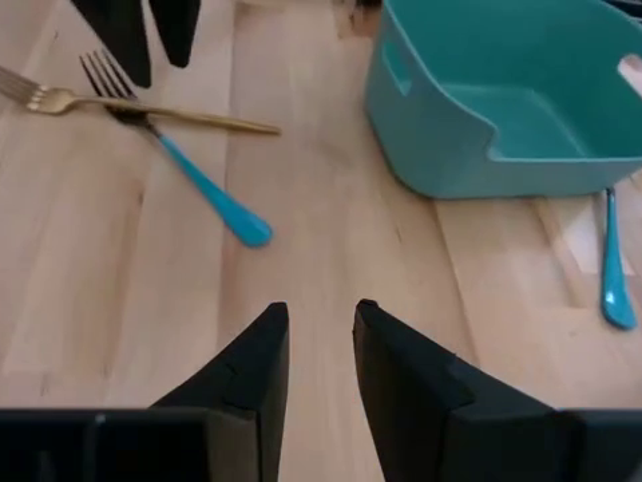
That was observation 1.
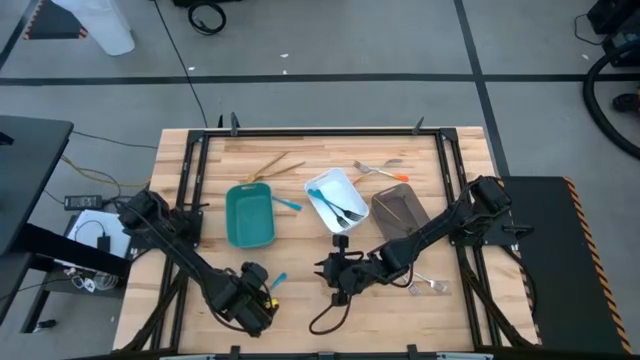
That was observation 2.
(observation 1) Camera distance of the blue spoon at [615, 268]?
28.1cm.
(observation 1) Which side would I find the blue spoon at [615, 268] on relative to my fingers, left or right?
Right.
